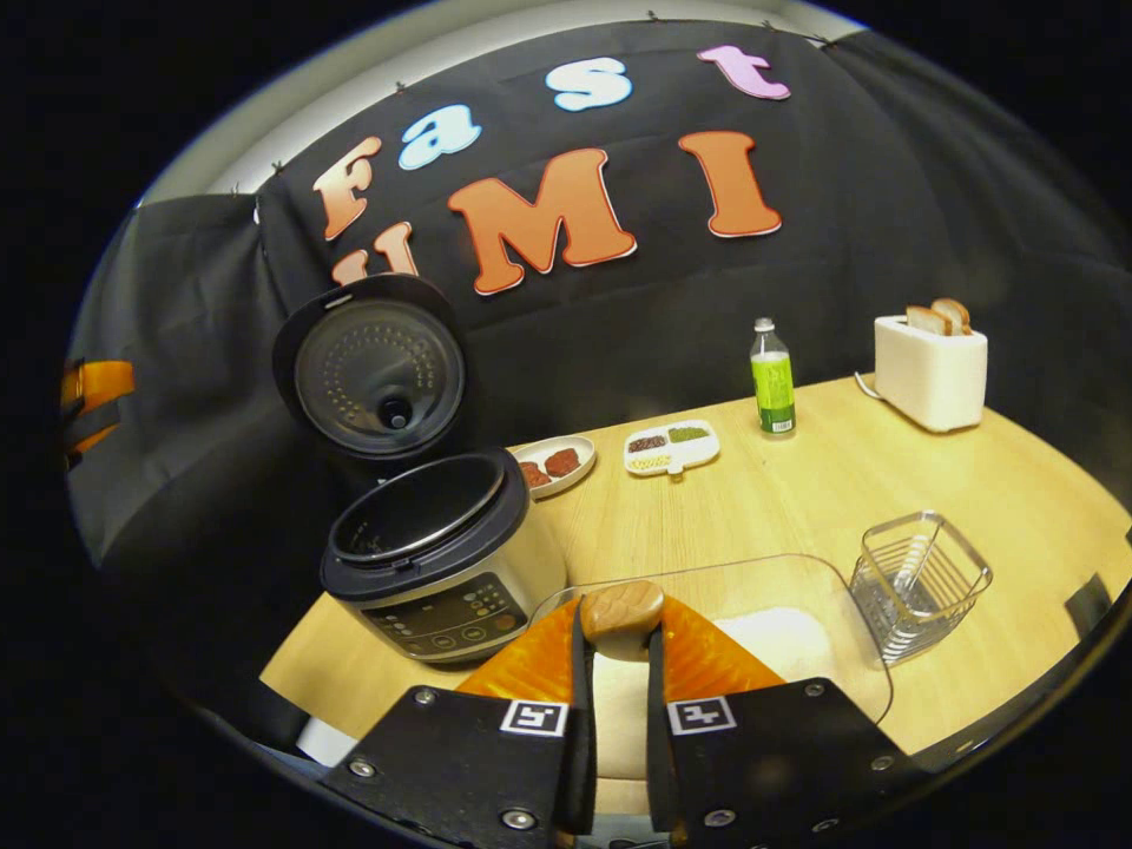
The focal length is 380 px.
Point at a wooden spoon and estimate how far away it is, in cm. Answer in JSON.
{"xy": [623, 607], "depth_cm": 11.4}
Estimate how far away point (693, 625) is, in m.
0.113
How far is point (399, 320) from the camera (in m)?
0.333
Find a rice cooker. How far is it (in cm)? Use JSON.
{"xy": [434, 554], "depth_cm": 25.1}
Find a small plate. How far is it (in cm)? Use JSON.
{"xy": [554, 460], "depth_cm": 69.1}
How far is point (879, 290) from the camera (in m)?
0.656
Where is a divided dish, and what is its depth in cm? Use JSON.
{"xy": [670, 446], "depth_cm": 63.2}
